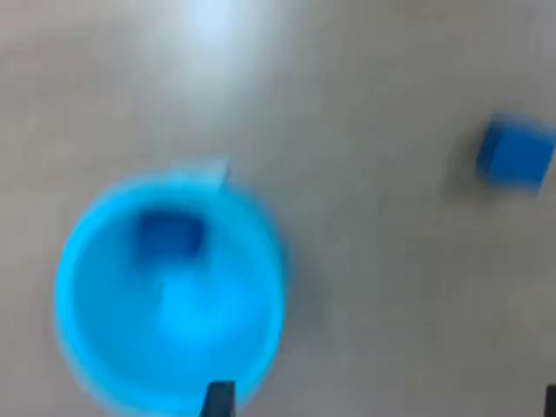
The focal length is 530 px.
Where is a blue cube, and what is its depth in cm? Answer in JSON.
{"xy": [514, 156], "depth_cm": 24.8}
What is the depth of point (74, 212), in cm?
30.6
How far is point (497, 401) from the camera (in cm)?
29.8
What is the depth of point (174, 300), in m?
0.30
